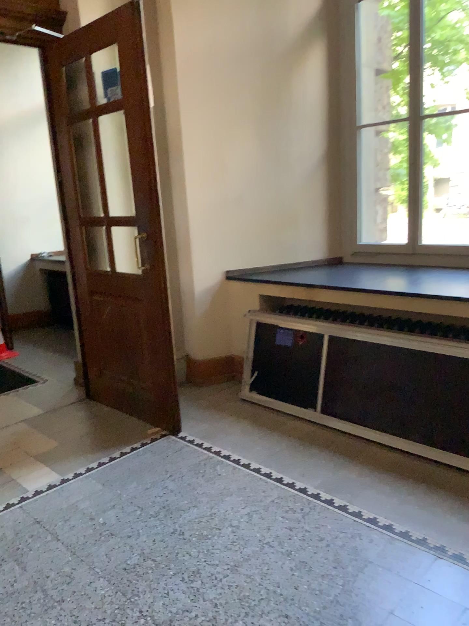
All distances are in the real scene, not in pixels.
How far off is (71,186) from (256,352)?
6.15 ft

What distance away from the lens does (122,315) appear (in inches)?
145

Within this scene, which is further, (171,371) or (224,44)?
(224,44)

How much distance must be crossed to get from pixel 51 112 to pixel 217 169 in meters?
1.31

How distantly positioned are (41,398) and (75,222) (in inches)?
56.5

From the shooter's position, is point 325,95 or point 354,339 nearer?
point 354,339

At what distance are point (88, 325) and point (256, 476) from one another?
191 centimetres

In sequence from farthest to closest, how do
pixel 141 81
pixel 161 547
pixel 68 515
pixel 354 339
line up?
pixel 354 339
pixel 141 81
pixel 68 515
pixel 161 547

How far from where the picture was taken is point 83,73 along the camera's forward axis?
343cm

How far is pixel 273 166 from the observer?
167 inches

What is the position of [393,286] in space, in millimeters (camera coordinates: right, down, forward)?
(1090, -136, 3555)

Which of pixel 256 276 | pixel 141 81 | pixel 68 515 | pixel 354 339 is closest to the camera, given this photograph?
pixel 68 515

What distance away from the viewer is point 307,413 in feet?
11.6

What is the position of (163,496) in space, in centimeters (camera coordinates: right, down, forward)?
(-37, 99, 272)

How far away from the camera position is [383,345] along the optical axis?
126 inches

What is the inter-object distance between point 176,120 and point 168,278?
4.07 feet

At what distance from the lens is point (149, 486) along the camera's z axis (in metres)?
2.82

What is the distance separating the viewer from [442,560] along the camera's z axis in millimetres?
2154

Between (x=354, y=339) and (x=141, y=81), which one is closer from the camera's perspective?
(x=141, y=81)

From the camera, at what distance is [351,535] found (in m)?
2.33

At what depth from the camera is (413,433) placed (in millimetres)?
3078

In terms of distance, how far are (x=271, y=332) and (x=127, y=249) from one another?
4.04 ft

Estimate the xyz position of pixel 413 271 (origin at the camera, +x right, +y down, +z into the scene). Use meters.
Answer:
(1.41, -0.27, 4.09)
